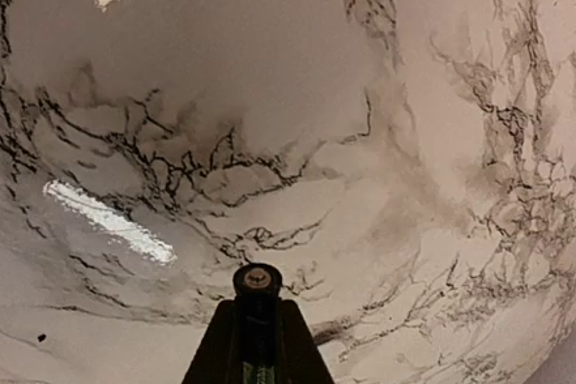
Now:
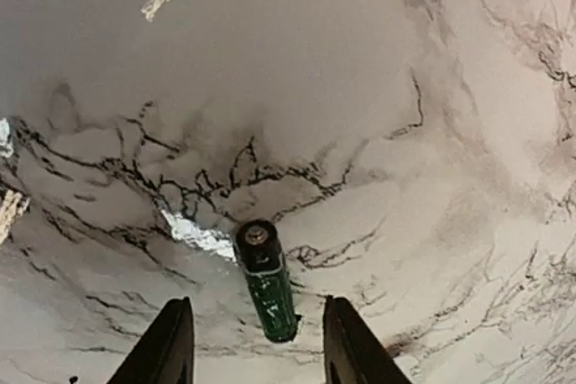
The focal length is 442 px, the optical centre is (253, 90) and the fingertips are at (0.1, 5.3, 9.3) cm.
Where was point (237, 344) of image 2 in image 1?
[192, 314]
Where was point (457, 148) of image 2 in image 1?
[396, 159]
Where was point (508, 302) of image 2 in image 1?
[429, 306]
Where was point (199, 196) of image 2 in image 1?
[182, 173]
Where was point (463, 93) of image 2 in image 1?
[405, 113]
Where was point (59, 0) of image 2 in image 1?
out of view
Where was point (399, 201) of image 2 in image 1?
[342, 198]
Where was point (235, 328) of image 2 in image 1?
[193, 298]
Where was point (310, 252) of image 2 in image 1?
[264, 234]
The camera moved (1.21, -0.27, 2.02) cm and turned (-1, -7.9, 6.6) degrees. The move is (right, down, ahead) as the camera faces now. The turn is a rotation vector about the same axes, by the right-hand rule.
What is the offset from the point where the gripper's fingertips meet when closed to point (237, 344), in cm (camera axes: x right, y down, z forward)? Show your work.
Same point in image 1: (192, 314)
Lens distortion: significant, but it mostly cancels in the depth
Corrected for the turn = (192, 314) rotated by (1, 7.9, -6.6) degrees = (279, 305)
Parallax in x = 279 - 237 = 42 px
Pixels from centre = 279 - 253 = 26 px
Depth = (focal length · move right - pixels from centre · move ahead) / parallax = (442 · 1.21 - 26 · 2.02) / 42 = (534.82 - 52.52) / 42 = 482.3 / 42 = 11.5 cm
Right of the camera ≈ -0.5 cm
Down from the camera ≈ 7.5 cm
Offset = (right, down, depth) - fingertips = (-0.5, 7.5, 11.5) - (0.1, 5.3, 9.3) = (-0.6, 2.2, 2.2) cm
Between the fingers? no
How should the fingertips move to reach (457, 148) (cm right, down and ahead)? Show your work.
Same point in image 1: (396, 159)
Lens distortion: too large to triangulate
Depth by eye ≈ 12.0 cm
Right of the camera ≈ 6.0 cm
Down from the camera ≈ 1.7 cm
Offset = (right, down, depth) - fingertips = (6.0, 1.7, 12.0) - (0.1, 5.3, 9.3) = (5.9, -3.6, 2.7) cm
Between the fingers? no
